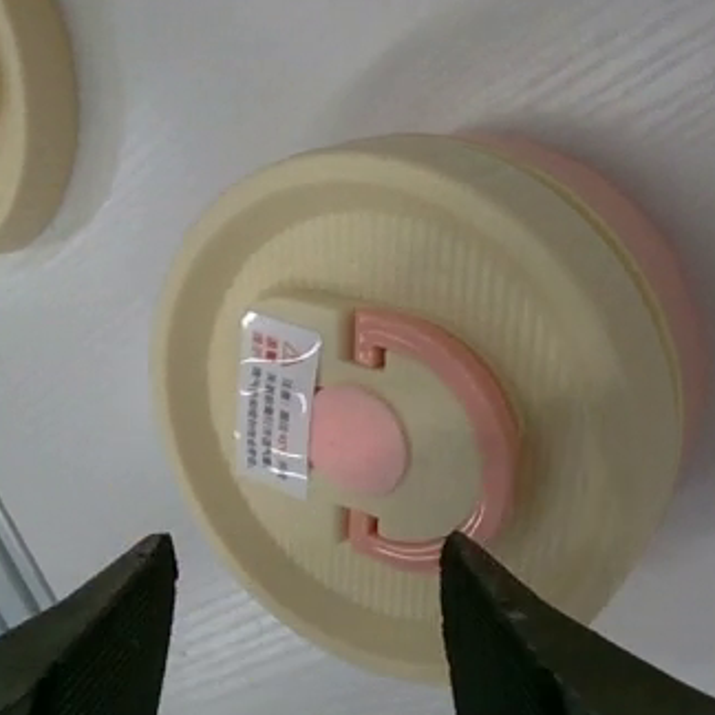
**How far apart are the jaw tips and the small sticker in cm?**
4.8 cm

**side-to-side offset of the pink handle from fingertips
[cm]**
1.5 cm right

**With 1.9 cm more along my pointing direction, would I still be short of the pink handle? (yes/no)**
yes

